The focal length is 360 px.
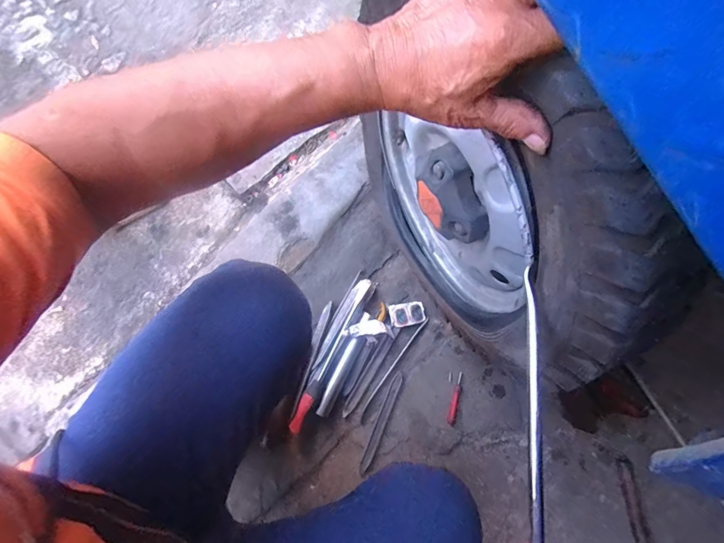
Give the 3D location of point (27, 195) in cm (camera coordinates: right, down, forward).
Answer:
(-17.2, -3.9, 18.5)

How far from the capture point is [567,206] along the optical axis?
0.775ft

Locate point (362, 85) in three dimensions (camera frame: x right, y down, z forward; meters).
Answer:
(0.000, -0.115, 0.223)

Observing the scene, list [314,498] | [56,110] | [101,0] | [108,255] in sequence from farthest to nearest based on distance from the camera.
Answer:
[101,0] → [108,255] → [314,498] → [56,110]

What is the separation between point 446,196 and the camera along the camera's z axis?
0.402 meters

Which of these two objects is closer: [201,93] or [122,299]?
[201,93]

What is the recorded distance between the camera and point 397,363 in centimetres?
67.5

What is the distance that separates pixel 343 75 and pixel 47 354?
2.507ft

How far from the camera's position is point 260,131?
0.229m

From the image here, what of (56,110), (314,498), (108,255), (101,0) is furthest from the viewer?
(101,0)

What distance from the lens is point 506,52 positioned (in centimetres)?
19.8

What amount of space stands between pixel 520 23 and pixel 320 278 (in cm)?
53.1

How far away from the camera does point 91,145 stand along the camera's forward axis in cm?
19.9

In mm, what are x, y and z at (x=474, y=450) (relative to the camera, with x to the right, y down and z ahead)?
(202, 324, 650)

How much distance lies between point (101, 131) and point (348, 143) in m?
0.541

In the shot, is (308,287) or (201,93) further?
(308,287)

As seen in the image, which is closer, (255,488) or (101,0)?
(255,488)

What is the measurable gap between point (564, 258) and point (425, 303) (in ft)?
1.480

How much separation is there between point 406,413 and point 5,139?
0.634m

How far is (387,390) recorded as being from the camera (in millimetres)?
663

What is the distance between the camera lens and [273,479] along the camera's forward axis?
641 mm

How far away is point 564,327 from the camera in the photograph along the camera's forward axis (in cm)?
27.5

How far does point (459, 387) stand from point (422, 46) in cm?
58.3
